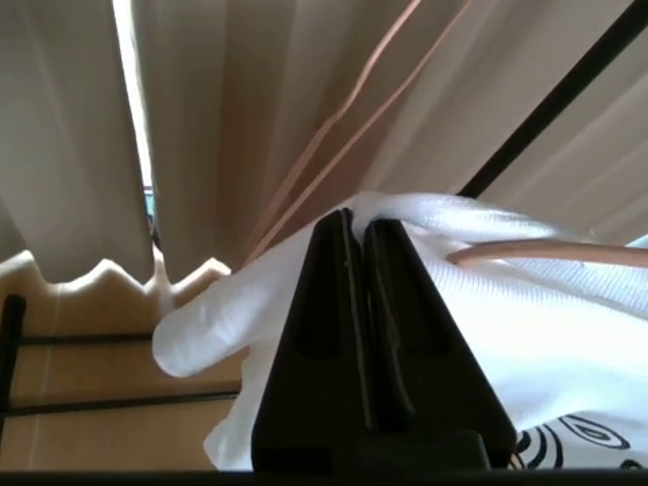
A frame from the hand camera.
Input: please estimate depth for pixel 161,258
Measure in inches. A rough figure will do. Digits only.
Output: 50
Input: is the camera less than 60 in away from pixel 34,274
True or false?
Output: true
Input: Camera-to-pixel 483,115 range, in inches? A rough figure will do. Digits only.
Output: 34
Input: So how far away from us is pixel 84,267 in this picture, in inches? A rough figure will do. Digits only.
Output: 48
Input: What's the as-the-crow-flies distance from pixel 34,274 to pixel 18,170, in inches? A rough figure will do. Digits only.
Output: 19
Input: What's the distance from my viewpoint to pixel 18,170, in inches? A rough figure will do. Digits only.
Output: 33
